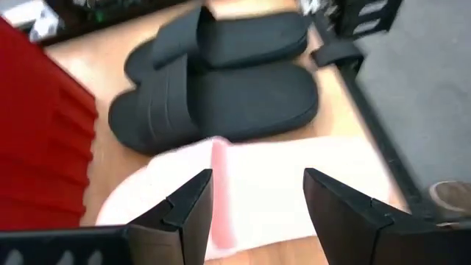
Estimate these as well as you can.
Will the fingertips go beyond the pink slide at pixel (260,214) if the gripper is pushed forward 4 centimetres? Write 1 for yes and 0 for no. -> 0
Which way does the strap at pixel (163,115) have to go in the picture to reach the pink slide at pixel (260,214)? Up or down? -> Down
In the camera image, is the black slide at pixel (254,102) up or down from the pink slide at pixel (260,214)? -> Up
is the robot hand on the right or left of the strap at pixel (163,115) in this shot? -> Right
